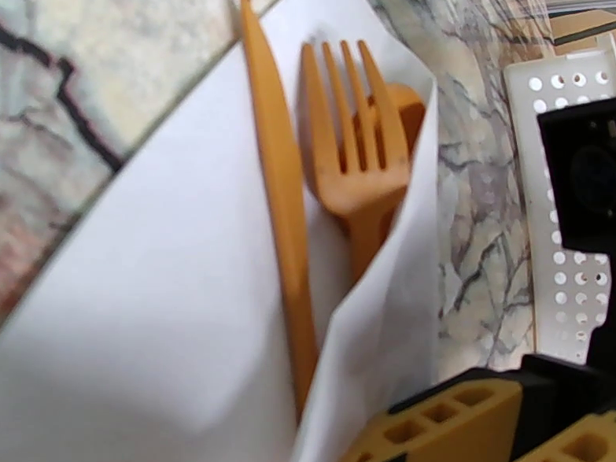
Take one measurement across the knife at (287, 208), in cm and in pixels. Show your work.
True size ≈ 8.3 cm
Edges: (260, 24), (312, 378)
Size in pixels = √((312 − 260)² + (378 − 24)²) = 358 px
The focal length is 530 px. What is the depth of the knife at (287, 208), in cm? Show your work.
Distance = focal length × true size / size in pixels = 530 × 8.3 / 358 = 12.3 cm
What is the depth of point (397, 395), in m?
0.144
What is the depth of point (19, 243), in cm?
7.2
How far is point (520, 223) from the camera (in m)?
0.318
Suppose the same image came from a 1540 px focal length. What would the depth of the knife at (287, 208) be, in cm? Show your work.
Distance = focal length × true size / size in pixels = 1540 × 8.3 / 358 = 35.7 cm
